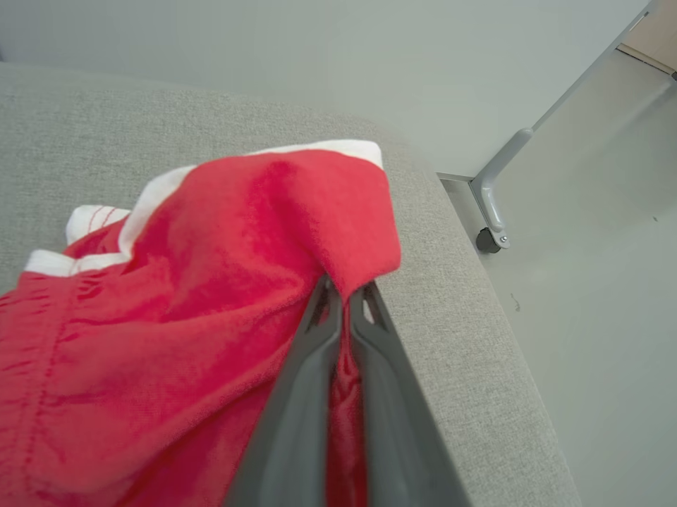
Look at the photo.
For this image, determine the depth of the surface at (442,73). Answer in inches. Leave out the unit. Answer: 24.2
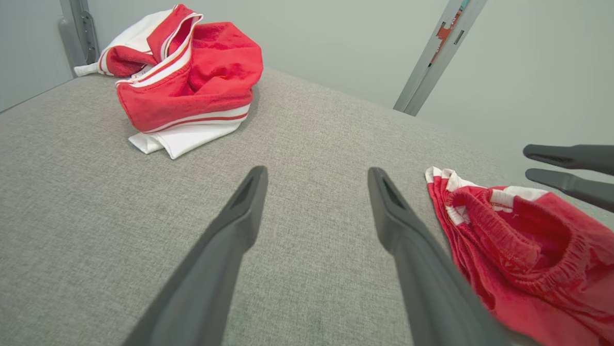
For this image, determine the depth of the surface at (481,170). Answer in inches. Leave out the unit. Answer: 13.4
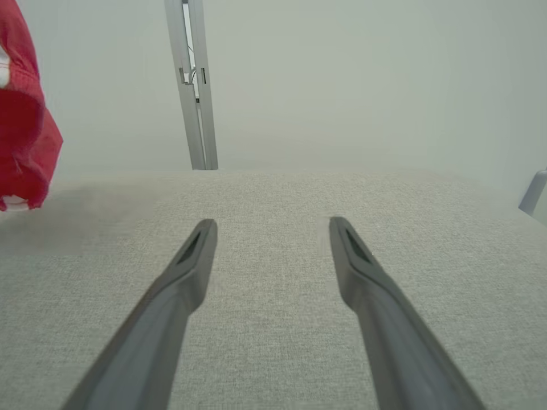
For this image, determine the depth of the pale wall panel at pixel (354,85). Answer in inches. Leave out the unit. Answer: 27.3
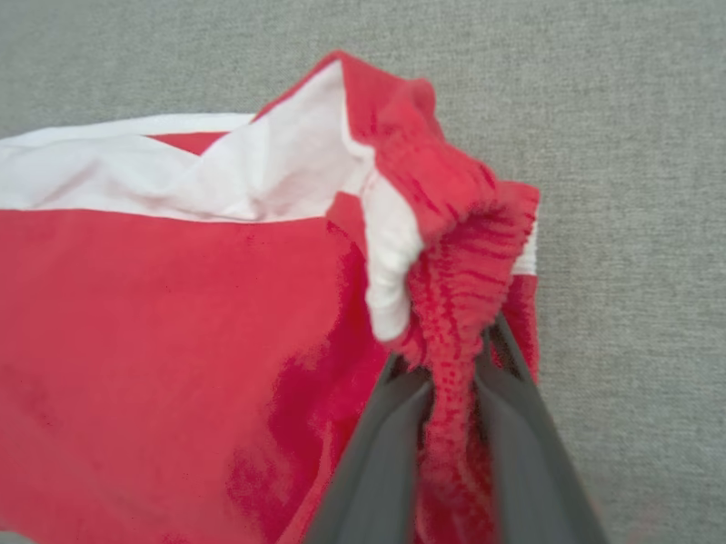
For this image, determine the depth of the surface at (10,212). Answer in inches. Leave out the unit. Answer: 8.0
